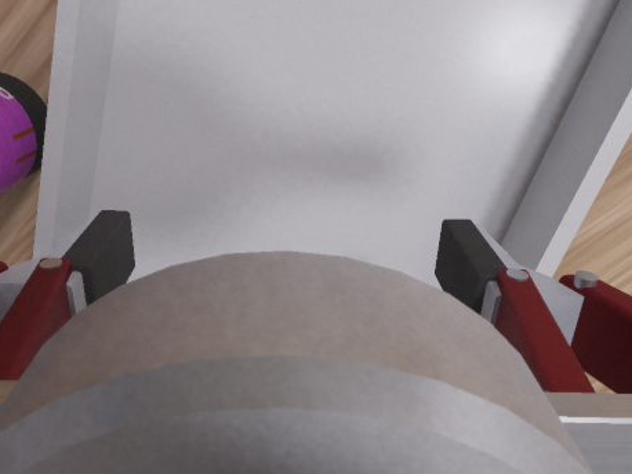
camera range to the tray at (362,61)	19 cm
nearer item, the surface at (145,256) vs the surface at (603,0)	the surface at (603,0)
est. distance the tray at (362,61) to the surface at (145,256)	12 cm
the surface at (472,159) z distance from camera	21 cm
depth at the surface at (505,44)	19 cm
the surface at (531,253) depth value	20 cm
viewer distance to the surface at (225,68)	20 cm
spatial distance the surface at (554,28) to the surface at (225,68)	12 cm
